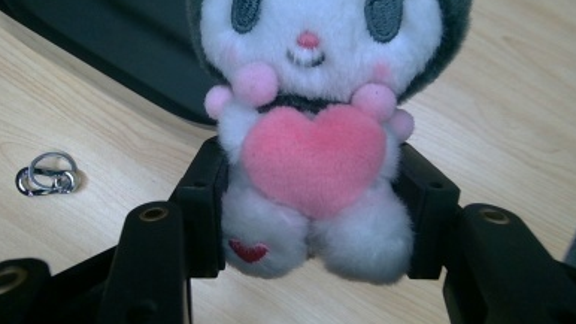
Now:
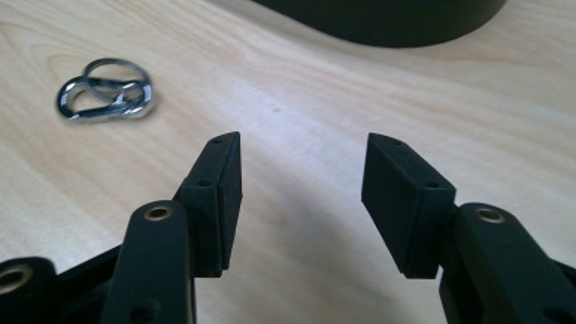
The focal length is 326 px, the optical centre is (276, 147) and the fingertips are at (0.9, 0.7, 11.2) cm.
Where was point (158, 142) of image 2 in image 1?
[88, 206]
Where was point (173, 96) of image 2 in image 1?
[90, 173]
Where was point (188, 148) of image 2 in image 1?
[108, 209]
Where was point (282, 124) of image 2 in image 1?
[158, 190]
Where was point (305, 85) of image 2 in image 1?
[170, 163]
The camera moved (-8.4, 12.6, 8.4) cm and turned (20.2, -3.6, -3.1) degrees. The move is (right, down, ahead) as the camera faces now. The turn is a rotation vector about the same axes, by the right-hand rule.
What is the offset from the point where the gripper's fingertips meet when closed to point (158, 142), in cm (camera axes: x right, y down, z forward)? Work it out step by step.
In image 1: (88, 206)
Lens distortion: small
Without the rotation = (88, 206) rotated by (-20.2, 3.6, 3.1) degrees = (86, 322)
Shift in y = 322 - 142 = 180 px
Pixels from centre = 322 - 147 = 175 px
Depth = (focal length * move down - pixels from centre * move ahead) / shift = (326 * 12.6 - 175 * 8.4) / 180 = (4107.6 - 1470) / 180 = 2637.6 / 180 = 14.7 cm
Right of the camera = (x - centre x) * depth / focal length = (158 - 276) * 14.7 / 326 = -5.3 cm
Down from the camera = (y - centre y) * depth / focal length = (142 - 147) * 14.7 / 326 = -0.2 cm
From the fingertips = (right, down, depth) - fingertips = (-5.3, -0.2, 14.7) - (0.9, 0.7, 11.2) = (-6.2, -0.9, 3.5) cm
Would closing now pinch that exact spot? no
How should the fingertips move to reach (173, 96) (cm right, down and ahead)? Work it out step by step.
In image 1: (90, 173)
Lens distortion: small
Without the rotation = (90, 173) rotated by (-20.2, 3.6, 3.1) degrees = (97, 283)
Shift in y = 283 - 96 = 187 px
Pixels from centre = 283 - 147 = 136 px
Depth = (focal length * move down - pixels from centre * move ahead) / shift = (326 * 12.6 - 136 * 8.4) / 187 = (4107.6 - 1142.4) / 187 = 2965.2 / 187 = 15.9 cm
Right of the camera = (x - centre x) * depth / focal length = (173 - 276) * 15.9 / 326 = -5.0 cm
Down from the camera = (y - centre y) * depth / focal length = (96 - 147) * 15.9 / 326 = -2.5 cm
From the fingertips = (right, down, depth) - fingertips = (-5.0, -2.5, 15.9) - (0.9, 0.7, 11.2) = (-5.9, -3.2, 4.7) cm
Would closing now pinch that exact spot? no
